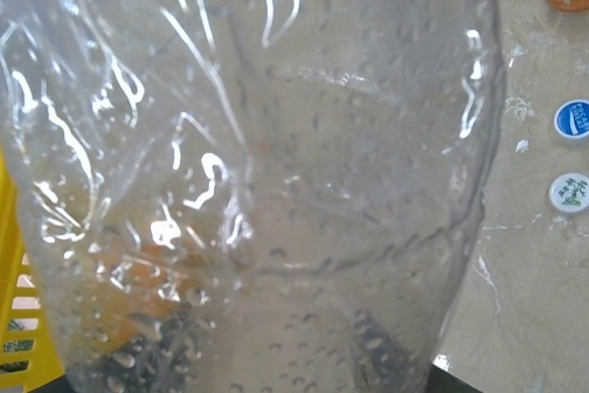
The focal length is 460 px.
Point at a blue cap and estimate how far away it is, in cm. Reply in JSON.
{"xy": [577, 117], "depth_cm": 32.3}
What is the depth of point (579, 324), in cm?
32.4
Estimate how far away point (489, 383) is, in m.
0.349
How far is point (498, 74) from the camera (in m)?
0.364
